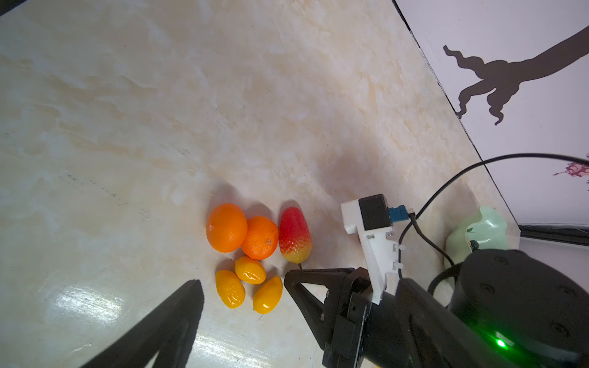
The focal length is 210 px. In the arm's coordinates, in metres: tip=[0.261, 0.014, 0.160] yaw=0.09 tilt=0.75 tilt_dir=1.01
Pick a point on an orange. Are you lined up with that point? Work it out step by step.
Orange: pixel (225, 224)
Going straight down, the gripper lands at: (235, 244)
Offset right in the picture ≈ -0.009 m
Offset up in the picture ≈ 0.019 m
Picture right, in the arm's axes = (cos(yaw), sin(yaw)) = (cos(0.09), sin(0.09)) = (0.996, 0.090)
Picture up, in the arm's axes = (-sin(yaw), cos(yaw)) = (-0.090, 0.996)
Move = offset right × picture right + offset up × picture up = -0.009 × (0.996, 0.090) + 0.019 × (-0.090, 0.996) = (-0.011, 0.018) m
Goal = tip + move = (0.261, 0.014) + (-0.011, 0.018) = (0.250, 0.032) m
Length of the move = √((-0.011)² + 0.018²) = 0.021 m
Lined up (within 0.02 m)? 0.021 ≥ 0.02, so no
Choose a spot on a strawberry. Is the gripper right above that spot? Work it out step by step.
Strawberry: pixel (295, 243)
Going straight down, the gripper lands at: (235, 244)
Offset right in the picture ≈ 0.071 m
Offset up in the picture ≈ -0.006 m
Picture right, in the arm's axes = (cos(yaw), sin(yaw)) = (cos(0.09), sin(0.09)) = (0.996, 0.090)
Picture up, in the arm's axes = (-sin(yaw), cos(yaw)) = (-0.090, 0.996)
Move = offset right × picture right + offset up × picture up = 0.071 × (0.996, 0.090) + (-0.006) × (-0.090, 0.996) = (0.071, 0.000) m
Goal = tip + move = (0.261, 0.014) + (0.071, 0.000) = (0.332, 0.014) m
Length of the move = √(0.071² + 0.000²) = 0.071 m
Lined up (within 0.02 m)? 0.071 ≥ 0.02, so no
